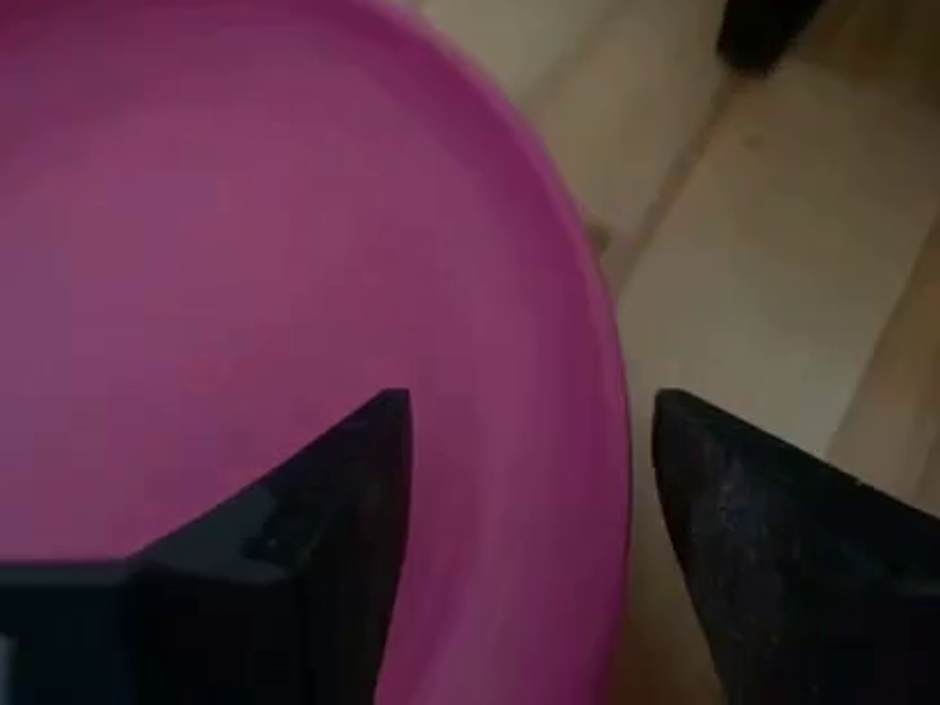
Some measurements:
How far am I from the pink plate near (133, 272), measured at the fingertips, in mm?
I estimate 88 mm.
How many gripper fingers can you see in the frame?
Two gripper fingers are visible.
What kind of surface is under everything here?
It's a light wooden surface with visible plank seams.
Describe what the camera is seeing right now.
A close-up of a round pink plate on a wooden surface, with two dark gripper fingers on either side of its rim.
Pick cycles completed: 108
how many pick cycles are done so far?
108 pick cycles
